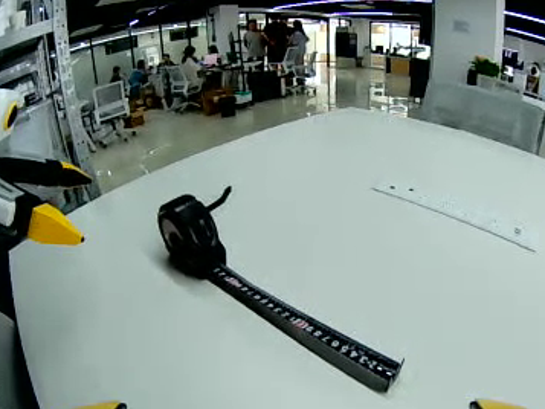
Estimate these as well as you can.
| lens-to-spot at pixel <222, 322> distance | 0.31 m. |
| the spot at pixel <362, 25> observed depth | 5.51 m. |
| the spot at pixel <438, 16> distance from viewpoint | 4.07 m. |
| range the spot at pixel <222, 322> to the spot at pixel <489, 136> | 1.00 m. |
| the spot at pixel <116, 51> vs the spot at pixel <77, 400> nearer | The spot at pixel <77, 400>. |
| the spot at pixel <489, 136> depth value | 0.87 m. |
